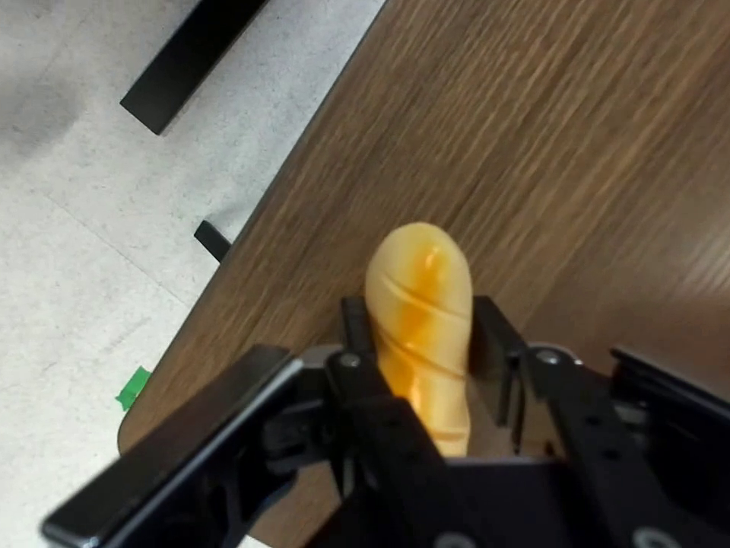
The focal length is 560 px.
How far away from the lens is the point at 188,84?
77.3cm

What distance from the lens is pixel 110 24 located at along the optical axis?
0.773m

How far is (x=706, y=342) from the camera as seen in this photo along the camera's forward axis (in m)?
0.229

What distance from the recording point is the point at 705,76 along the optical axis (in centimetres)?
21.0

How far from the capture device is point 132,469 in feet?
0.292

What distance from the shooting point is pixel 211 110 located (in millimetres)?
811

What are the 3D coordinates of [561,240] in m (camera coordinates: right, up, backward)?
(0.073, 0.013, -0.214)

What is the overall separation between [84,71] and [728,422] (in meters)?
0.879

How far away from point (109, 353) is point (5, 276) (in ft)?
0.627

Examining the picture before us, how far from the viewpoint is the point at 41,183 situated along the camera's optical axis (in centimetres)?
79.9

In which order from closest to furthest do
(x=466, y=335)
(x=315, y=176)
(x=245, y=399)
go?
1. (x=245, y=399)
2. (x=466, y=335)
3. (x=315, y=176)

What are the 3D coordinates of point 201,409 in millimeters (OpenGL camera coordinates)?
(-32, -26, -106)

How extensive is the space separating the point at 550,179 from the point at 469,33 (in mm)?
60

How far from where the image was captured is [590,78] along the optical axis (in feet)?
0.672

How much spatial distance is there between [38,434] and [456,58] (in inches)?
36.83

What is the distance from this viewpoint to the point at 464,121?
0.201 m

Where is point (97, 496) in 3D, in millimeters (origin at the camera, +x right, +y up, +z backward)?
(-41, -34, -83)

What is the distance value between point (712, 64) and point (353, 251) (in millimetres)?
146

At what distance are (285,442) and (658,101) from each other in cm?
18.3

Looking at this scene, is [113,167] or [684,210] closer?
[684,210]

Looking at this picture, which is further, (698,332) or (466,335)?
(698,332)

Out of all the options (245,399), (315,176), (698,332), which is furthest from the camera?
(698,332)

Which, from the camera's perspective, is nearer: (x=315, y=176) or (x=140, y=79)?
(x=315, y=176)
